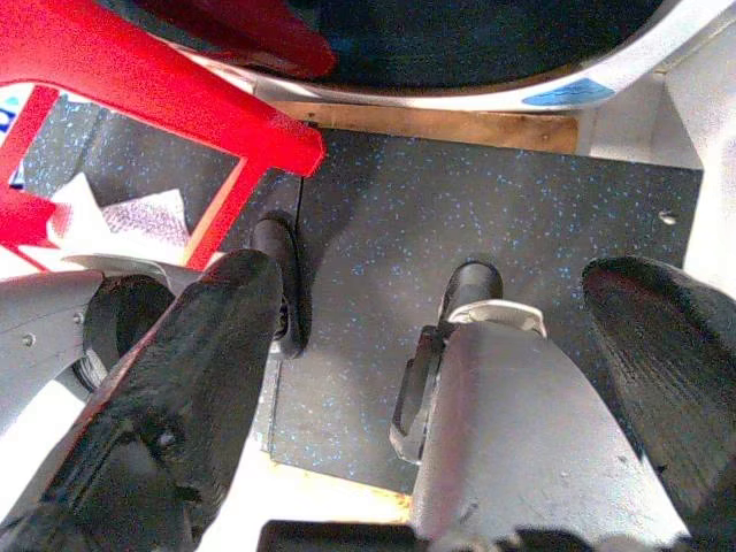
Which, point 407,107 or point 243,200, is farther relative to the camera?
point 407,107

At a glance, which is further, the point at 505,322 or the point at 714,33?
the point at 714,33

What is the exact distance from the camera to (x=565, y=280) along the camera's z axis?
1.864ft

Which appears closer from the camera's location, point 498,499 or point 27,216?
point 498,499

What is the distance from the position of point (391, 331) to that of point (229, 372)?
0.547m

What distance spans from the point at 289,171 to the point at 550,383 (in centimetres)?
47.3

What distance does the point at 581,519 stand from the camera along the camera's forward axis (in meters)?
0.103

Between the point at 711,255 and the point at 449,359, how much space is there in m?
0.472

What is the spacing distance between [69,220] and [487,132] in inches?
24.85

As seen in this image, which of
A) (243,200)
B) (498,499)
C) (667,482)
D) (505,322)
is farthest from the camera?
(243,200)

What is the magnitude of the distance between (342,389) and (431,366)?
0.421 metres

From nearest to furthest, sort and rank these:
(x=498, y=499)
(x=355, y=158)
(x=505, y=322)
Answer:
1. (x=498, y=499)
2. (x=505, y=322)
3. (x=355, y=158)

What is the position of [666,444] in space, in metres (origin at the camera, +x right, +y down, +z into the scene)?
(0.049, 0.028, 0.075)

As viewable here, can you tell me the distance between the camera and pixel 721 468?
0.063 meters

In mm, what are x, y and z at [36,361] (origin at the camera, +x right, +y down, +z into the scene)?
(-177, 50, 248)

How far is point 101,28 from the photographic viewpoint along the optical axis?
305 millimetres

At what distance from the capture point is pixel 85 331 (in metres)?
0.277

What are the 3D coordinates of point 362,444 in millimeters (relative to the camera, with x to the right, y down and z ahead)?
(-5, 242, 640)

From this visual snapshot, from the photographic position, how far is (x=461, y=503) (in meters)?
0.109

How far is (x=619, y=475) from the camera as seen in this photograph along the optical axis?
11.8 cm

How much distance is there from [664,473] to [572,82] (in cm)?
47.1

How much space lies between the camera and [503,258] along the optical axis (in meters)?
0.579

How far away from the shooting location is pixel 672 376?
7.6 cm
